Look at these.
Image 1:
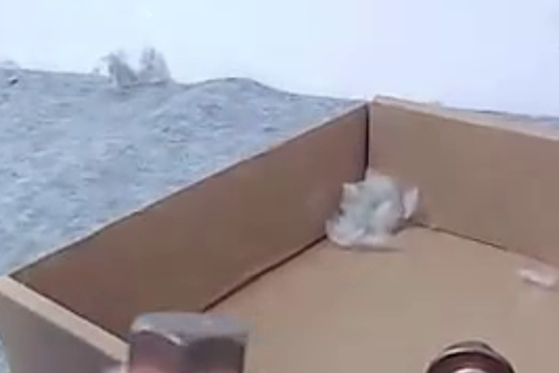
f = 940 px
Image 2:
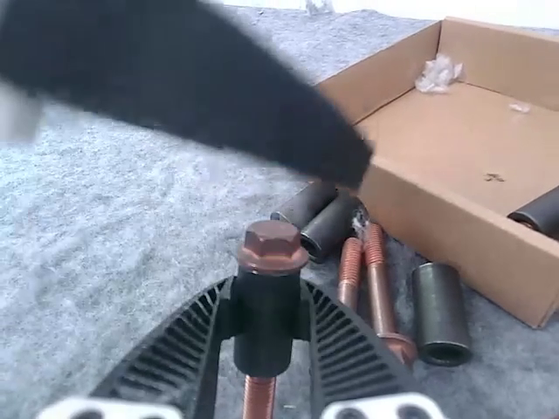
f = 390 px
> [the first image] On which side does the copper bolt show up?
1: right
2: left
2
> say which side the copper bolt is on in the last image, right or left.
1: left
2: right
2
